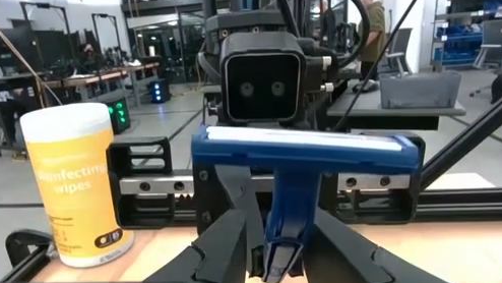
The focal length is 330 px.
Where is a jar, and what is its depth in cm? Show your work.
Pixel: (76, 179)
Endpoints: (62, 104), (94, 266)
Span in the image = √((94 − 62)² + (266 − 104)²) = 165 px
True span ≈ 22.4 cm
Depth = focal length × true span ÷ span in the image = 330 × 22.4 ÷ 165 = 44.8 cm
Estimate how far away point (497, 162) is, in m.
2.65
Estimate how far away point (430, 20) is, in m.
5.16
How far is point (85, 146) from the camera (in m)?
0.41
